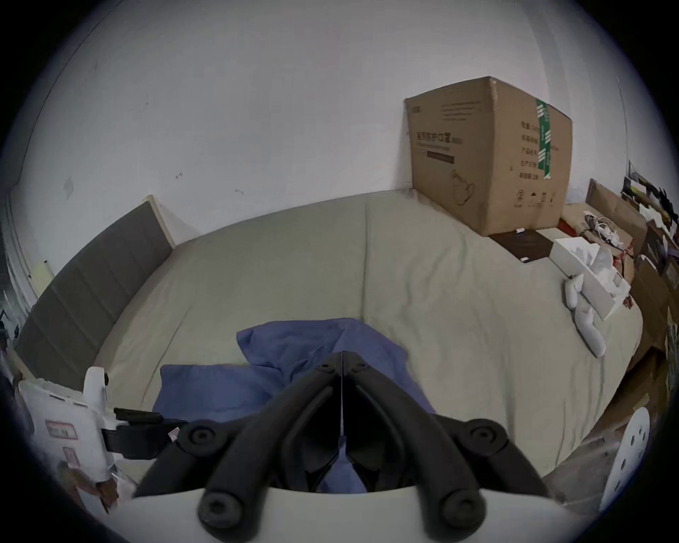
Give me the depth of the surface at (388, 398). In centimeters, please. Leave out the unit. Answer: 6.4
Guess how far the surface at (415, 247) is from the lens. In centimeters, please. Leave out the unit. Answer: 52.5
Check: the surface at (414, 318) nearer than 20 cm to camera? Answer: Nope
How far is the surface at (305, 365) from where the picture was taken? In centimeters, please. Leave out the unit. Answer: 28.9
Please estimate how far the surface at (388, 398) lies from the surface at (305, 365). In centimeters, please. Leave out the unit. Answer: 25.6
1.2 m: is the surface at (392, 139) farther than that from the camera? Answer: Nope
